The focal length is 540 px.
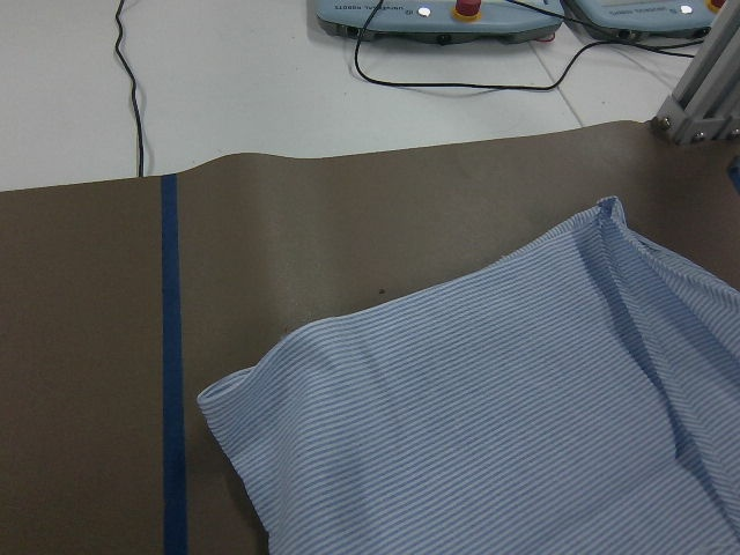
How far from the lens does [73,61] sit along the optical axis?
1.906 feet

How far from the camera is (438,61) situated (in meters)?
0.628

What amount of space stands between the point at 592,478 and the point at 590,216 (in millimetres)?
164

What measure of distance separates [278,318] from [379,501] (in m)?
0.112

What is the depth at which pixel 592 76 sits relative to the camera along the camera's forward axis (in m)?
0.633

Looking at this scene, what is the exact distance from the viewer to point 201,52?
1.991 feet

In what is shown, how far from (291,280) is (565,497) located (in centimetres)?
18.4

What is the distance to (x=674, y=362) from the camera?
30.1 cm

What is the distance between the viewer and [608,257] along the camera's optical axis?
1.079 ft

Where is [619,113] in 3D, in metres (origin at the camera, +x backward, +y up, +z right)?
(-0.598, 0.186, 0.277)

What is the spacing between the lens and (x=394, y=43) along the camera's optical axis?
0.641m

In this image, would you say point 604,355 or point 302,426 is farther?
point 604,355

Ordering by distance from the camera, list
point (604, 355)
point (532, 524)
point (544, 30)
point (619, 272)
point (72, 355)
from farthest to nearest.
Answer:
point (544, 30) → point (619, 272) → point (604, 355) → point (72, 355) → point (532, 524)

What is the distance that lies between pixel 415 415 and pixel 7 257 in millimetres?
250

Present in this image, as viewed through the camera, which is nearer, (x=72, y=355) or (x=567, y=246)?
(x=72, y=355)

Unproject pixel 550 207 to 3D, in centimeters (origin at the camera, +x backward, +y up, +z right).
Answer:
(-36.5, 5.0, 12.2)

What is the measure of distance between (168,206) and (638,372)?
297 mm

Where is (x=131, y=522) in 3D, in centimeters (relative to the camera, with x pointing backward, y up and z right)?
(-23.8, -10.7, -10.6)

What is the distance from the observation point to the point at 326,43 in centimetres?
63.2

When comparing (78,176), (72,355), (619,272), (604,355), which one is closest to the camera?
(72,355)

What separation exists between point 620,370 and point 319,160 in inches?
9.12

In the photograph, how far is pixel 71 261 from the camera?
312mm
